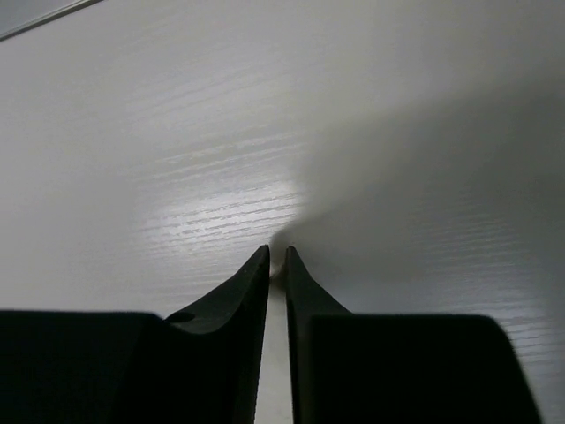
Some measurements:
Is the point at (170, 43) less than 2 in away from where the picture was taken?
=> No.
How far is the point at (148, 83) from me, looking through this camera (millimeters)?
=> 148 mm.
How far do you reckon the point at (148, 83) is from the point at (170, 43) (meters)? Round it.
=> 0.02 m.
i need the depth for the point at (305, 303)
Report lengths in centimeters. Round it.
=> 9 cm.
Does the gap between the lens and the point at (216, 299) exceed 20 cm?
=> No.
